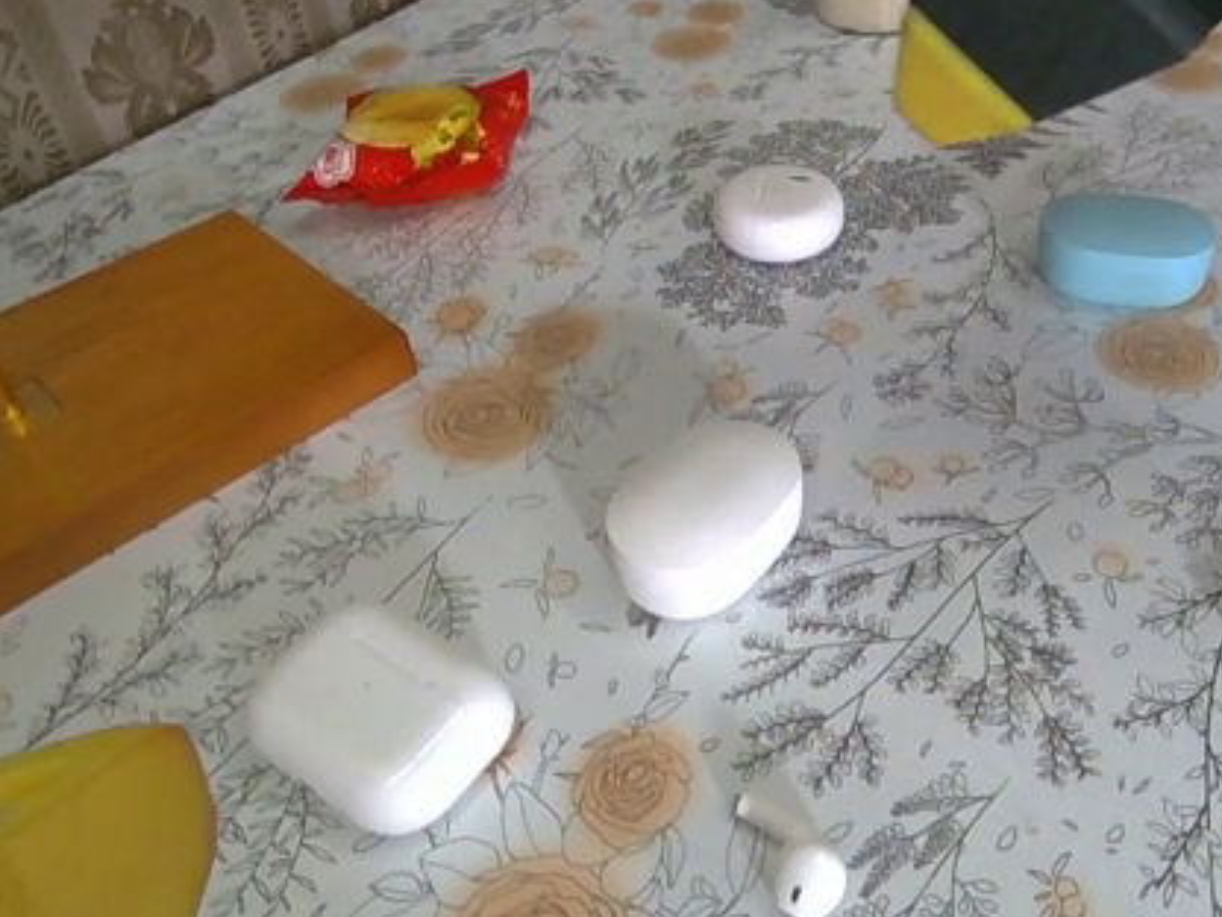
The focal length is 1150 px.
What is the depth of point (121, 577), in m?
0.317
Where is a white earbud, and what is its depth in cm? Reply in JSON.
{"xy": [800, 859], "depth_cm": 23.6}
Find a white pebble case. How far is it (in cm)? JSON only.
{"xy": [706, 512], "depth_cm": 29.3}
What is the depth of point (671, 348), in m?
0.389
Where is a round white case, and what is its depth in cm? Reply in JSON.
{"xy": [776, 216], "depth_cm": 41.7}
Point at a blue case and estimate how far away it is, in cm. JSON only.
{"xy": [1129, 245], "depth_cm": 38.3}
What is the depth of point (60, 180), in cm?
51.4
